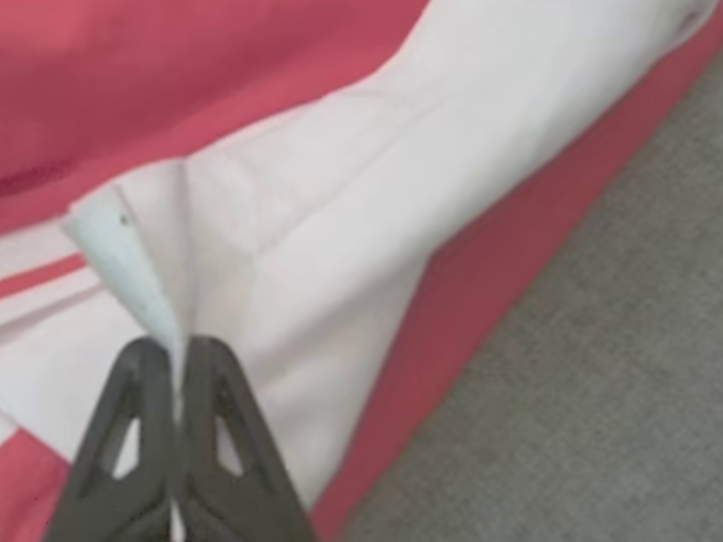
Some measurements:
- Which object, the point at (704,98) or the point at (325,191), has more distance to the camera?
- The point at (704,98).
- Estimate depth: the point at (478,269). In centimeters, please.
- Around 18.0 cm.
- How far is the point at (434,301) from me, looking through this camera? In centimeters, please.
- Around 17.3 cm.
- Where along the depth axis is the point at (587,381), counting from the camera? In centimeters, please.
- Around 17.6 cm.
